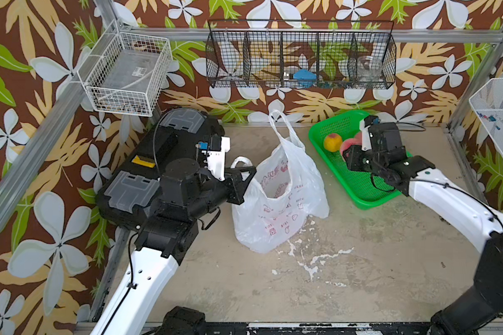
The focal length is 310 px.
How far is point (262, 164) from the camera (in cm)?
82.8
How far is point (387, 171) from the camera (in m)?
0.649
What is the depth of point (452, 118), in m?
1.257
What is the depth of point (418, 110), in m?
1.219
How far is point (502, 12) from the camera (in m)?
0.919
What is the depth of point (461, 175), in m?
1.105
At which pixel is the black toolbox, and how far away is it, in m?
(182, 131), 0.969 m
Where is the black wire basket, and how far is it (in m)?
(264, 54), 0.987 m
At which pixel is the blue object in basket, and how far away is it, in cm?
(304, 78), 96.6 cm
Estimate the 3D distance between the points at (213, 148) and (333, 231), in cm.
50.5
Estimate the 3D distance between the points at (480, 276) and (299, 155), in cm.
50.8
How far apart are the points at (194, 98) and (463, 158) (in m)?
1.068
